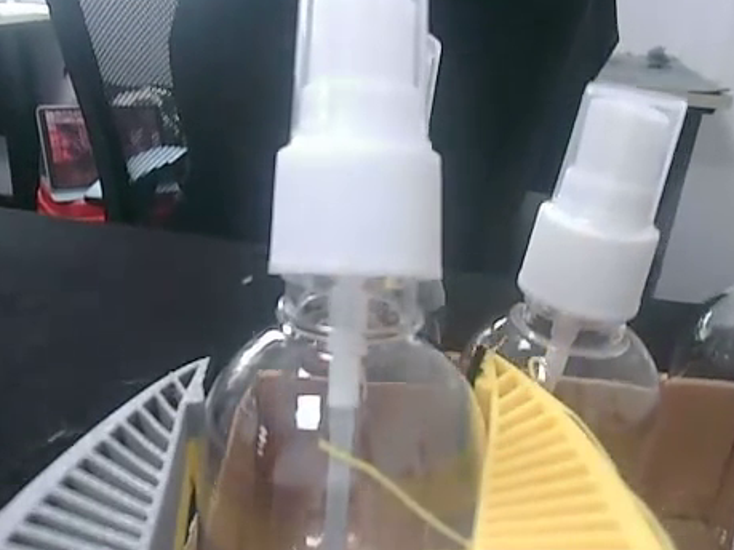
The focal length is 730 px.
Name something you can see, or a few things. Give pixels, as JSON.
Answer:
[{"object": "capped bottle", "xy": [338, 464]}]

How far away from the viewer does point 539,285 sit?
0.145 m

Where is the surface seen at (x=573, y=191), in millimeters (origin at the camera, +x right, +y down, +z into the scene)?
(38, -16, 139)

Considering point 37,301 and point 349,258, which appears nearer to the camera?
point 349,258

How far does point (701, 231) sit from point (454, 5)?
131.1 centimetres

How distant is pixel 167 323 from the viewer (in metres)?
0.352

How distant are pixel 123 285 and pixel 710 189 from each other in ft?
5.054

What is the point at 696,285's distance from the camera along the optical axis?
67.54 inches

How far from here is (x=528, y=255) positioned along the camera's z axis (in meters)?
0.150

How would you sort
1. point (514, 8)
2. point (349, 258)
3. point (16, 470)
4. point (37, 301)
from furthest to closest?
point (514, 8), point (37, 301), point (16, 470), point (349, 258)

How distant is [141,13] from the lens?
61.0cm

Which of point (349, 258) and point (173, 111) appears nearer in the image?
point (349, 258)

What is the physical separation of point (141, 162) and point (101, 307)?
42.1 centimetres

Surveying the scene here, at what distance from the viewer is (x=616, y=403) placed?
0.148 m

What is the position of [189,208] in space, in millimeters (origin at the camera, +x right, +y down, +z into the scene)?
(-187, -70, 755)

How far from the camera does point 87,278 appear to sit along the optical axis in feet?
1.266

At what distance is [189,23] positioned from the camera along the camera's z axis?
1.959 feet

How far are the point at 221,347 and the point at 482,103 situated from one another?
36.8 cm
